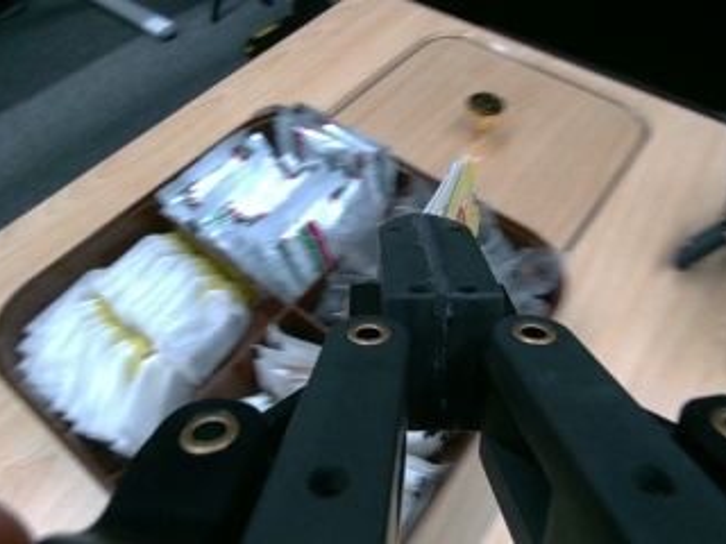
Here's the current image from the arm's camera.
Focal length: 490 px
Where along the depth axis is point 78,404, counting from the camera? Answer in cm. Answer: 27
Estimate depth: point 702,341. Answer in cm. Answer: 32
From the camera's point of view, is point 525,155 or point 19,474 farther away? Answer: point 525,155
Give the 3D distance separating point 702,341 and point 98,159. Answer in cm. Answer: 147
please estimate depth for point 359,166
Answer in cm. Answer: 33
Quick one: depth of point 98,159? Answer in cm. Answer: 138
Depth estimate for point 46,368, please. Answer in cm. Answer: 28
